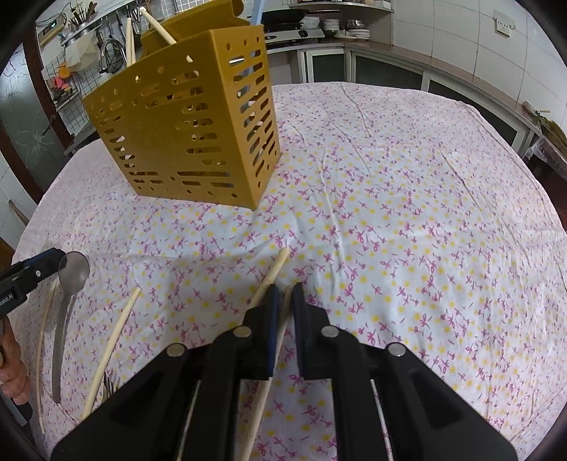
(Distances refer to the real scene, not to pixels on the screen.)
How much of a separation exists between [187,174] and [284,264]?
0.343 ft

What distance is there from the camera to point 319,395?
92 mm

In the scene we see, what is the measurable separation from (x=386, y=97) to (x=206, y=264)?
1.184 ft

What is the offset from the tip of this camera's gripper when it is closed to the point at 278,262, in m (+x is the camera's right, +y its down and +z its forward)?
(-0.005, -0.018, 0.011)

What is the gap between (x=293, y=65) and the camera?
913 millimetres

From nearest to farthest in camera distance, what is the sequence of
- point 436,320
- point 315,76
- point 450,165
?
point 436,320 → point 450,165 → point 315,76

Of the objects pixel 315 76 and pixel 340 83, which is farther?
pixel 315 76

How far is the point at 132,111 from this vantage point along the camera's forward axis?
0.369 feet

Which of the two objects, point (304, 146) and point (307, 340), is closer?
point (307, 340)

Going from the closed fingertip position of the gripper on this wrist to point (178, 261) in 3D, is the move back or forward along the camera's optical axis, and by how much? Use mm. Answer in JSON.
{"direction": "forward", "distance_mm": 19}

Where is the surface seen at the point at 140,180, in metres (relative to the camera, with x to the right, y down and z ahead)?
(-0.145, -0.054, 0.182)

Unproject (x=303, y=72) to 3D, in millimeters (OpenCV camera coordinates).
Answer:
(106, -865, 936)

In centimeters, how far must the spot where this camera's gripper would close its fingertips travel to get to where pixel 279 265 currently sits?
1.9

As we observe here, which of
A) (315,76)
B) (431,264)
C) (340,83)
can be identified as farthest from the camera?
(315,76)

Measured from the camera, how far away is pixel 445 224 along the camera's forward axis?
5.42 inches

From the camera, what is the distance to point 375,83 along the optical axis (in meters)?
0.957

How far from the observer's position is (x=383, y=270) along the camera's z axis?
0.127 meters

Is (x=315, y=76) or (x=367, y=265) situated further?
(x=315, y=76)

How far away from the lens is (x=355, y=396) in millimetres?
45

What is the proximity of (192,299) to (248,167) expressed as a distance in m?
0.096

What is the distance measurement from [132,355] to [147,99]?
0.174 m

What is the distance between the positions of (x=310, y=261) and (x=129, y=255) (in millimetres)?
153

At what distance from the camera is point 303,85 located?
12.85 inches

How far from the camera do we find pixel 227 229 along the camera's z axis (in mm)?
161

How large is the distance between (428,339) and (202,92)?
194 mm

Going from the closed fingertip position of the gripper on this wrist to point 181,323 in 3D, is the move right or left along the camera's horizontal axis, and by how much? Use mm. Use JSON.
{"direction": "left", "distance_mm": 67}

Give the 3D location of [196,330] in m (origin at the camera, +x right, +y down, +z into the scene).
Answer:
(-0.054, 0.060, 0.118)
